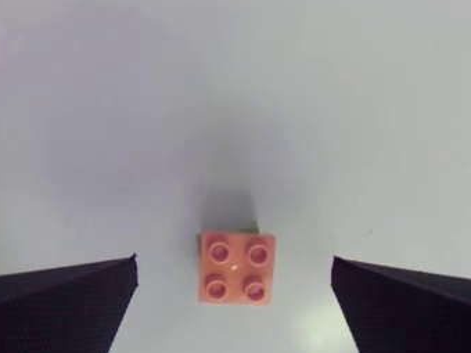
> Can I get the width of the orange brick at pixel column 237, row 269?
~0.031 meters.
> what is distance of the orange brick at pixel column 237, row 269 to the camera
~0.134 meters.
